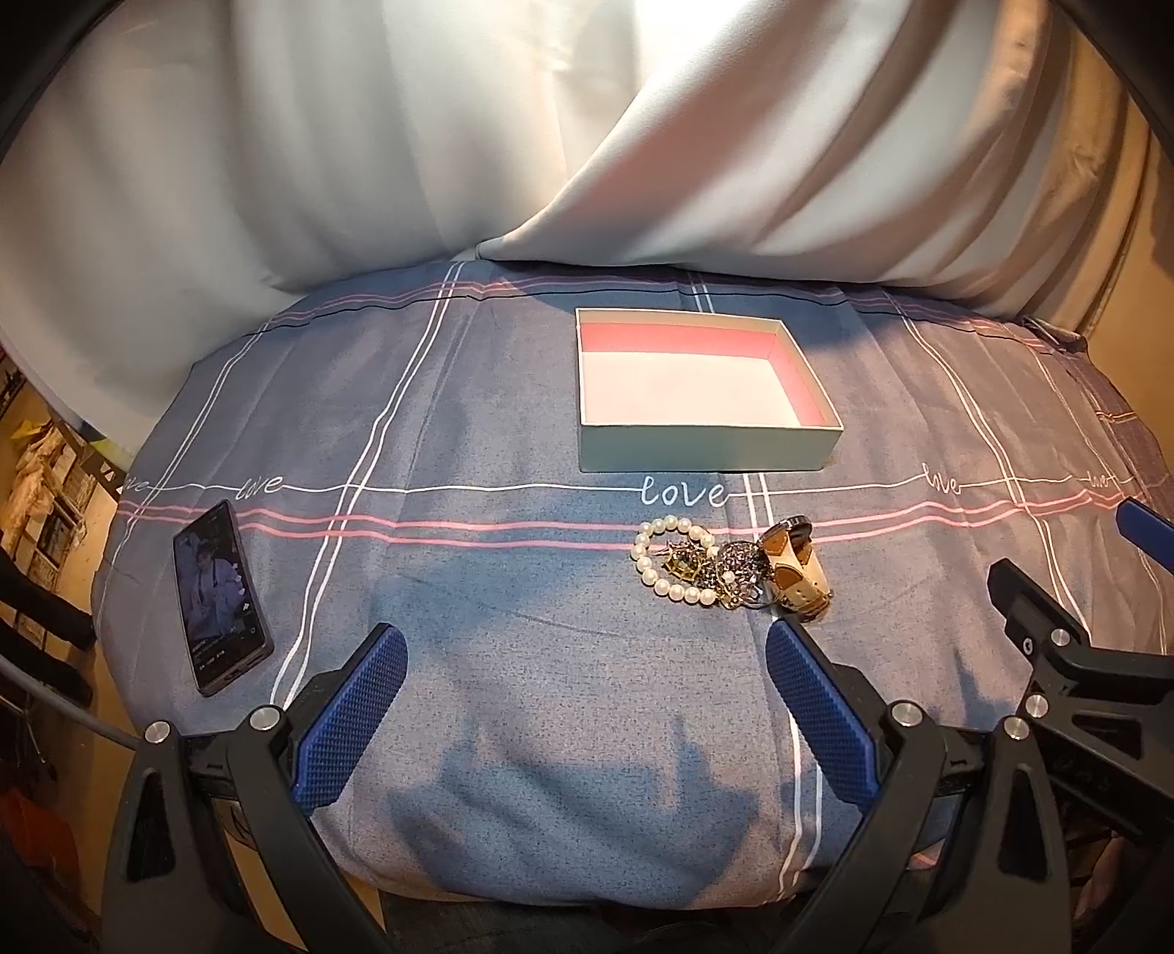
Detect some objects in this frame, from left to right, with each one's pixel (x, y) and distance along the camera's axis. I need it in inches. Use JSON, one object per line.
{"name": "black smartphone", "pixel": [227, 635], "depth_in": 9.0}
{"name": "white pearl bracelet", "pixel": [649, 575], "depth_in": 10.6}
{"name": "open rectangular box", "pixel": [660, 390], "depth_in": 15.3}
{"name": "brown leather watch", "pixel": [798, 581], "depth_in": 9.1}

